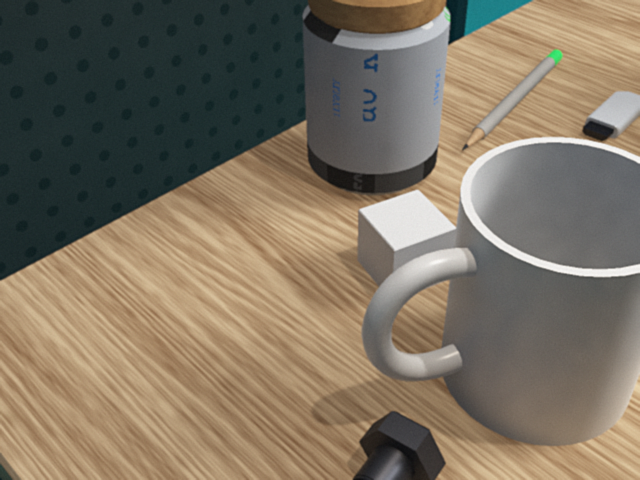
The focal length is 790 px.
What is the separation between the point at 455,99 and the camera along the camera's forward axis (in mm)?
466

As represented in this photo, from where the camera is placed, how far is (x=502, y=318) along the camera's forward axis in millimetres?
255

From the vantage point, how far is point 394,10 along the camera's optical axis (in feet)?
1.084

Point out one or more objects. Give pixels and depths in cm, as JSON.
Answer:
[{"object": "mug", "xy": [524, 310], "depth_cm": 24.7}, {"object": "plug", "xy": [613, 116], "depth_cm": 43.3}]

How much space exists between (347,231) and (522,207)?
99 mm

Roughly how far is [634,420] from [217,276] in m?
0.180

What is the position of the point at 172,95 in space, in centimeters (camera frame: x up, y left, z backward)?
(12.3, 12.6, -67.5)

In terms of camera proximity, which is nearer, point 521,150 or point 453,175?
point 521,150

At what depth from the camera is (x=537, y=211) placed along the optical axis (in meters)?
0.303

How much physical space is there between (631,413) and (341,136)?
0.173 metres

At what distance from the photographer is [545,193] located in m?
0.297

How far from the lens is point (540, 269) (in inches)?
9.21

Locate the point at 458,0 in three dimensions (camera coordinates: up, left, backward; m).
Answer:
(0.568, -0.329, -1.881)

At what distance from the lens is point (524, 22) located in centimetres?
54.1

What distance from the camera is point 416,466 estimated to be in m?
0.259

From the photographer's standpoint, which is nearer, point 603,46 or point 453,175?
point 453,175

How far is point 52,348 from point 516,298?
189mm
